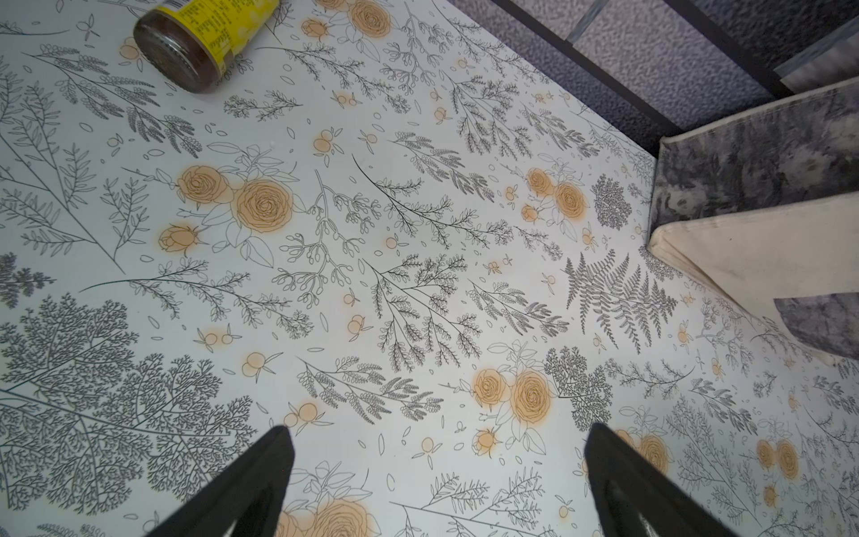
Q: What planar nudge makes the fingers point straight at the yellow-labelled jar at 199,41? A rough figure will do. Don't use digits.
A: left fifteen centimetres, then up twelve centimetres
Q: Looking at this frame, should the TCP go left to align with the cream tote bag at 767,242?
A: no
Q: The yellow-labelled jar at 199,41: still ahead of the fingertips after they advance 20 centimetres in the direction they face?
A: no
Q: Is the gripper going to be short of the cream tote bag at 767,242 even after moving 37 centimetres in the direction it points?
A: no
